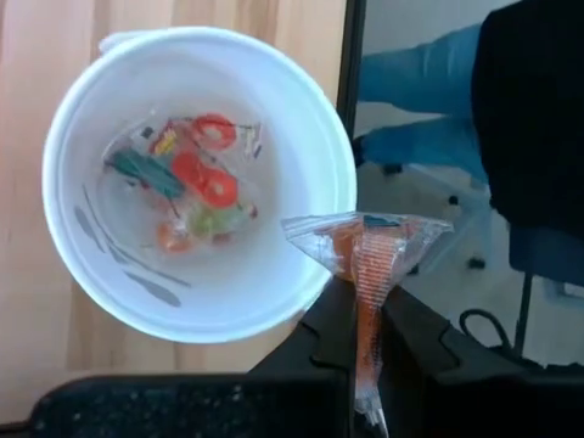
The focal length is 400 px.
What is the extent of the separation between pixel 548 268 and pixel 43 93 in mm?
1093

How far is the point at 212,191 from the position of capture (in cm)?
26.5

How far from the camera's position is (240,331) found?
0.195 metres

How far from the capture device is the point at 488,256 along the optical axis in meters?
1.637

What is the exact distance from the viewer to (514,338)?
1.804m

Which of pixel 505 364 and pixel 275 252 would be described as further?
pixel 275 252

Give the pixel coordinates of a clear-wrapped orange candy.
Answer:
[363, 254]

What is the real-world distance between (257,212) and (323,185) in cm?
6.2

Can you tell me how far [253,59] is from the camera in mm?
199

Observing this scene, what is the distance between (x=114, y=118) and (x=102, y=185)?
0.058 metres

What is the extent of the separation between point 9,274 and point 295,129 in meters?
0.194

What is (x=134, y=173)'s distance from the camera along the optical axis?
256 millimetres

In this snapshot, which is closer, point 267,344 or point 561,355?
point 267,344

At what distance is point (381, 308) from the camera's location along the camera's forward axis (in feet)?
0.275

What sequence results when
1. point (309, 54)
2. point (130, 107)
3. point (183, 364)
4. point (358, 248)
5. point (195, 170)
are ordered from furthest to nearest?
point (309, 54), point (183, 364), point (195, 170), point (130, 107), point (358, 248)

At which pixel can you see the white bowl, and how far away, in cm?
(79, 254), 17.2 cm

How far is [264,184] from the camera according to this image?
0.896 feet

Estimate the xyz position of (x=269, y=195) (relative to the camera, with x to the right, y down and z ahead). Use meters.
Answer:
(-0.015, -0.016, 0.274)

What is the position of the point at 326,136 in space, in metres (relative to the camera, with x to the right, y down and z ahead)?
(0.020, -0.046, 0.220)
